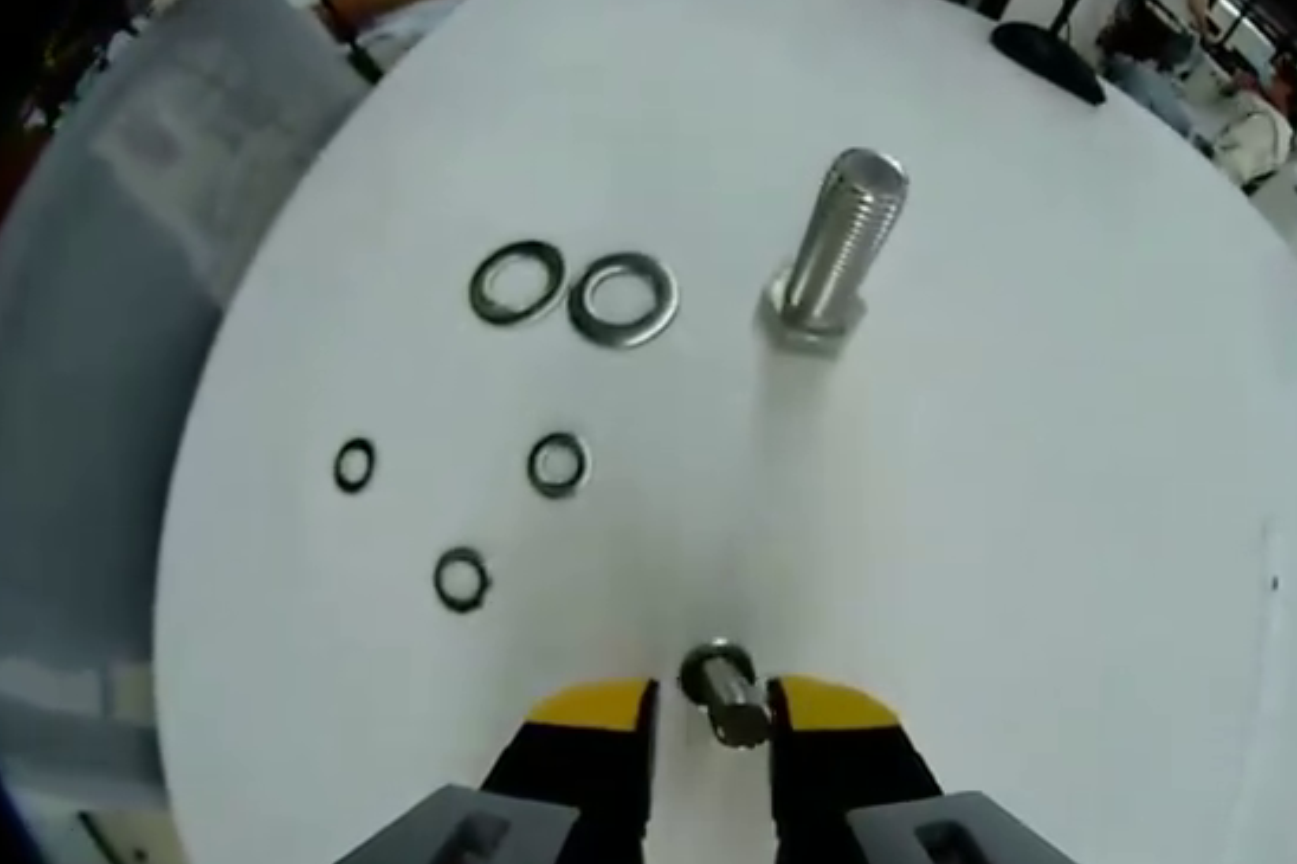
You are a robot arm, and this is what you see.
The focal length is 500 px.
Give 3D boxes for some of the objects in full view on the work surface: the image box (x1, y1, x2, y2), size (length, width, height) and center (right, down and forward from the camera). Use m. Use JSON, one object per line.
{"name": "large metal bolt", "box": [760, 149, 909, 355], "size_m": [0.028, 0.020, 0.065], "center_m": [0.046, -0.044, 0.120]}

